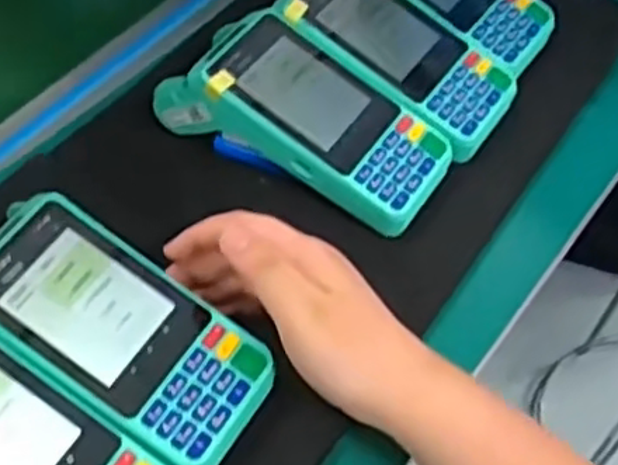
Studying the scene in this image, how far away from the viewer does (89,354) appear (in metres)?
0.380

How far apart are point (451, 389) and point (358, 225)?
0.495 feet

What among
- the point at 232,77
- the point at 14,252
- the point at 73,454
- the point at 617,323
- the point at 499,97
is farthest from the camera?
the point at 617,323

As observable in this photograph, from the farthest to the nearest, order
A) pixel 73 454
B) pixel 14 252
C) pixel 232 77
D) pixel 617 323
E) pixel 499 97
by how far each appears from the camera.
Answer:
pixel 617 323, pixel 499 97, pixel 232 77, pixel 14 252, pixel 73 454

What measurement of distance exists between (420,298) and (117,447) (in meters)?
0.200

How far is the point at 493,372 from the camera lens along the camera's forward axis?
143.5 cm

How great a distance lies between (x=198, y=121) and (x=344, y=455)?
0.220 metres

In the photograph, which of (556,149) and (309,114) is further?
(556,149)

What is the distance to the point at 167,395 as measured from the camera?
0.380m

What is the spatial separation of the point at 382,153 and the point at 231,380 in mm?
172

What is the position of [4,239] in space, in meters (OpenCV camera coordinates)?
(-0.146, 0.003, 0.395)

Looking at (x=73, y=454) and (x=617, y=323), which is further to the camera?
(x=617, y=323)

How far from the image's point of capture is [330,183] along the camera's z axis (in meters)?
0.484

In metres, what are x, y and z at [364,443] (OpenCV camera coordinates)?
(0.027, 0.102, 0.405)

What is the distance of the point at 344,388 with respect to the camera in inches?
14.74

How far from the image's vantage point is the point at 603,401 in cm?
139.4

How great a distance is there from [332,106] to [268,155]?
0.153 feet

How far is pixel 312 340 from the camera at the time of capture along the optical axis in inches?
14.56

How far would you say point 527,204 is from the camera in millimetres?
524

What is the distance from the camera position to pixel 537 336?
4.802 ft

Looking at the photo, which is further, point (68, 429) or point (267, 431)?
point (267, 431)

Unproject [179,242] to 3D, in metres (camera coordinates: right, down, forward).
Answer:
(-0.065, 0.005, 0.417)

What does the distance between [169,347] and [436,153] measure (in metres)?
0.209
